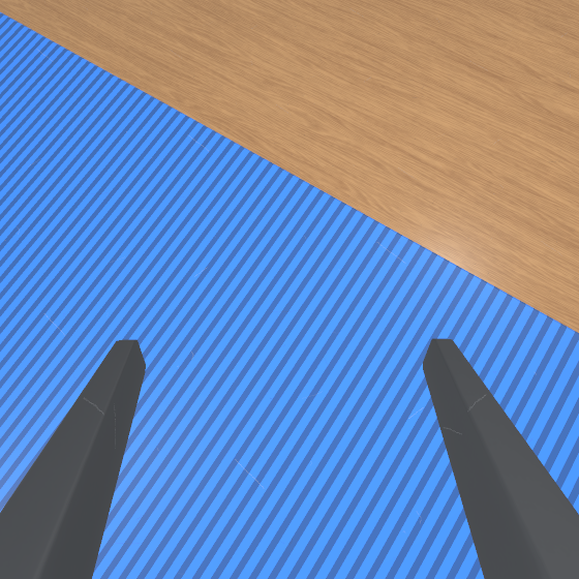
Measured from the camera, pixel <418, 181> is 105.3cm away.
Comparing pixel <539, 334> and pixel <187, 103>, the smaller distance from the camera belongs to pixel <539, 334>.
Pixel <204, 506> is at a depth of 29.7cm.
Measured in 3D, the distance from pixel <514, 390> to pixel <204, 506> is 24.5cm.
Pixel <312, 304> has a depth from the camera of 33.0cm.
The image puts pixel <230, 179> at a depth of 36.6cm.
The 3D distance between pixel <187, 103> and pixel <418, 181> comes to 69.5cm.
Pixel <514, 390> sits 30.0cm from the camera.
